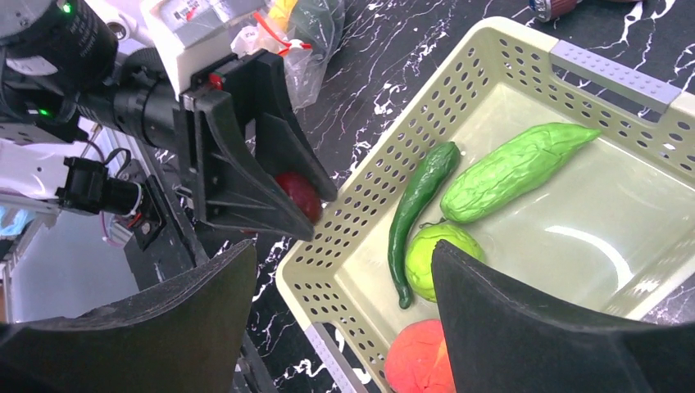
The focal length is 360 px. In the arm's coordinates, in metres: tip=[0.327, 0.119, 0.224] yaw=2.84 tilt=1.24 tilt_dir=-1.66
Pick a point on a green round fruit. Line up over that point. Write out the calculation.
Green round fruit: at (418, 269)
Spot straight below the gripper: (462, 280)
Offset right in the image ~ -0.019 m
Offset up in the image ~ 0.004 m
Image right, in the arm's axes = (cos(yaw), sin(yaw)) = (cos(2.84), sin(2.84)) = (-0.955, 0.297)
Image up, in the arm's axes = (-sin(yaw), cos(yaw)) = (-0.297, -0.955)
Move = offset right * image right + offset up * image up = -0.019 * (-0.955, 0.297) + 0.004 * (-0.297, -0.955) = (0.017, -0.009) m
New position = tip + move = (0.327, 0.119) + (0.017, -0.009) = (0.344, 0.110) m
Length of the move = sqrt(0.017**2 + (-0.009)**2) = 0.019 m
Lined up already (within 0.02 m)? 0.019 < 0.02, so yes
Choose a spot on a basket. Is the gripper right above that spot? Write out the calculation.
Basket: at (592, 237)
Spot straight below the gripper: (462, 280)
Offset right in the image ~ 0.104 m
Offset up in the image ~ 0.027 m
Image right, in the arm's axes = (cos(yaw), sin(yaw)) = (cos(2.84), sin(2.84)) = (-0.955, 0.297)
Image up, in the arm's axes = (-sin(yaw), cos(yaw)) = (-0.297, -0.955)
Move = offset right * image right + offset up * image up = 0.104 * (-0.955, 0.297) + 0.027 * (-0.297, -0.955) = (-0.107, 0.005) m
New position = tip + move = (0.327, 0.119) + (-0.107, 0.005) = (0.220, 0.124) m
Length of the move = sqrt((-0.107)**2 + 0.005**2) = 0.107 m
Lined up (within 0.02 m)? 0.107 >= 0.02, so no
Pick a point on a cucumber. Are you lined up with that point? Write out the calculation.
Cucumber: at (512, 171)
Spot straight below the gripper: (462, 280)
Offset right in the image ~ 0.058 m
Offset up in the image ~ 0.078 m
Image right, in the arm's axes = (cos(yaw), sin(yaw)) = (cos(2.84), sin(2.84)) = (-0.955, 0.297)
Image up, in the arm's axes = (-sin(yaw), cos(yaw)) = (-0.297, -0.955)
Move = offset right * image right + offset up * image up = 0.058 * (-0.955, 0.297) + 0.078 * (-0.297, -0.955) = (-0.079, -0.057) m
New position = tip + move = (0.327, 0.119) + (-0.079, -0.057) = (0.248, 0.062) m
Length of the move = sqrt((-0.079)**2 + (-0.057)**2) = 0.097 m
Lined up (within 0.02 m)? 0.097 >= 0.02, so no
